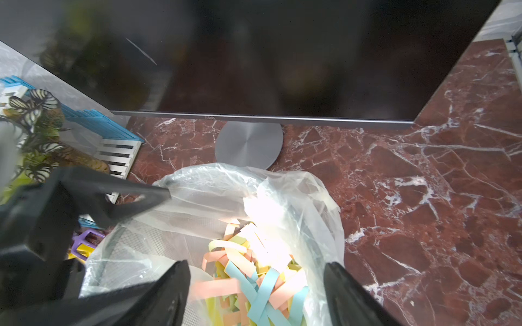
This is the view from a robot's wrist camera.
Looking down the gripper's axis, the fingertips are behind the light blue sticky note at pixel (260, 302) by 10.6 centimetres.
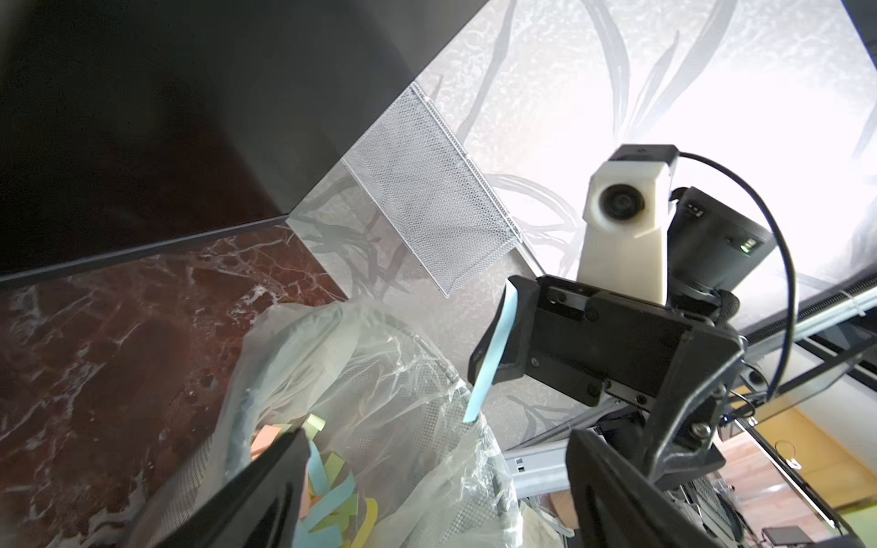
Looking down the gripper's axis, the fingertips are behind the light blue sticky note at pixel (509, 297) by 9.8 centimetres.
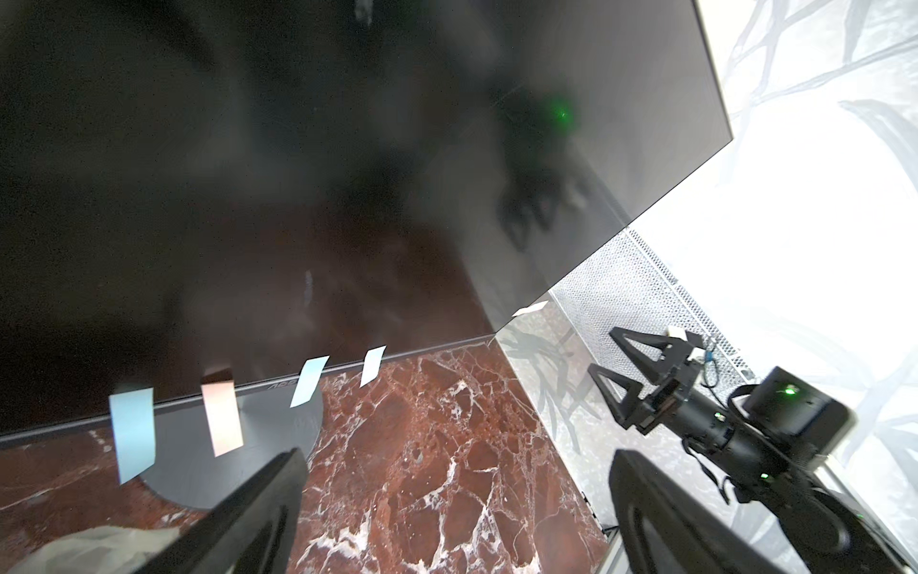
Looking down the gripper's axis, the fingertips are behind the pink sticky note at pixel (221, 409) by 12.0 centimetres.
